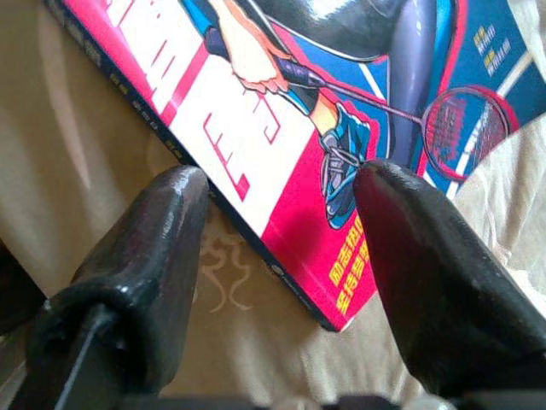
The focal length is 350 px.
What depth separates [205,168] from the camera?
9.9 centimetres

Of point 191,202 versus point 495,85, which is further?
point 495,85

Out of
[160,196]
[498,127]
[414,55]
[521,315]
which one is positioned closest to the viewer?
[521,315]

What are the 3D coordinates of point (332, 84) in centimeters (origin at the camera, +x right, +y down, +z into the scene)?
(2.1, -4.2, 12.1)

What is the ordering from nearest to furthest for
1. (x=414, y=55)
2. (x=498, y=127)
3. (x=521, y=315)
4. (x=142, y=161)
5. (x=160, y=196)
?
(x=521, y=315) → (x=160, y=196) → (x=142, y=161) → (x=414, y=55) → (x=498, y=127)

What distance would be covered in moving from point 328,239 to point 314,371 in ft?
0.17

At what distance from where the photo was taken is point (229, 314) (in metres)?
0.12

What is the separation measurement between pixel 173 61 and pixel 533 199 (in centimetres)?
18.6

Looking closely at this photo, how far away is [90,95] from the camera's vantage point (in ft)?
0.30

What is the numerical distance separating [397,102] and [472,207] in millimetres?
71

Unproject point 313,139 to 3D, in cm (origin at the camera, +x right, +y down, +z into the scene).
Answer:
(1.4, -2.2, 11.8)

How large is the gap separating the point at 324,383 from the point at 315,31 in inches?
5.07

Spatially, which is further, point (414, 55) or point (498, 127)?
point (498, 127)

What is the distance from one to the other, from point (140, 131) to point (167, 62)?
21mm

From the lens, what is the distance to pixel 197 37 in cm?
9.7

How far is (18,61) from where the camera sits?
8.6cm

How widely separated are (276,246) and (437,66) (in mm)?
103

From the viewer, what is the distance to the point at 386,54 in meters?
0.13

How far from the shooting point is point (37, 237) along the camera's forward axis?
101mm

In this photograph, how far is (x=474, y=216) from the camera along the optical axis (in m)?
0.17

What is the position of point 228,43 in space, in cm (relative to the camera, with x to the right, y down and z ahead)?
(-1.3, -4.7, 10.1)

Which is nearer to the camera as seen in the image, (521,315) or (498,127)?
(521,315)

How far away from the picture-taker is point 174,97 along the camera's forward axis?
9.4 centimetres
